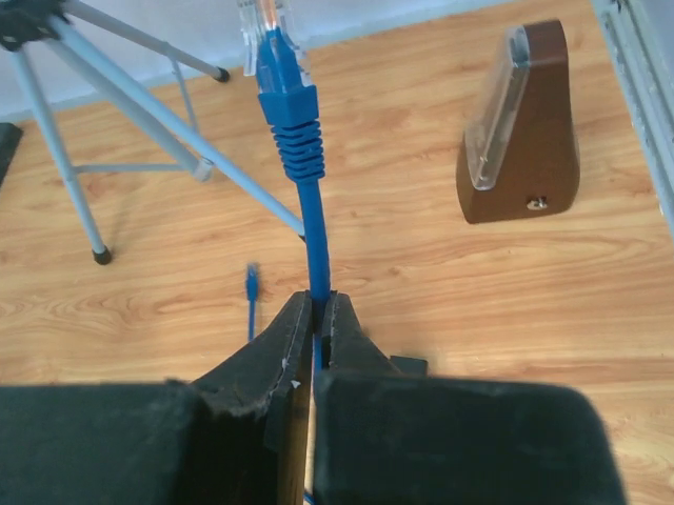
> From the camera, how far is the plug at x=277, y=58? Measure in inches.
3.8
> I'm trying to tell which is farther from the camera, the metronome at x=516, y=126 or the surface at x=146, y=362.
surface at x=146, y=362
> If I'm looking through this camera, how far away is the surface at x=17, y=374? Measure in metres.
0.556
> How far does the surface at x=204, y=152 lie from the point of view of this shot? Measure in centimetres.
40.4
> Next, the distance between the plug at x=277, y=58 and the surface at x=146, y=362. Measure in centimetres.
49.8
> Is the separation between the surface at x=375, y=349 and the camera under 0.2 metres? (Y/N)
Y
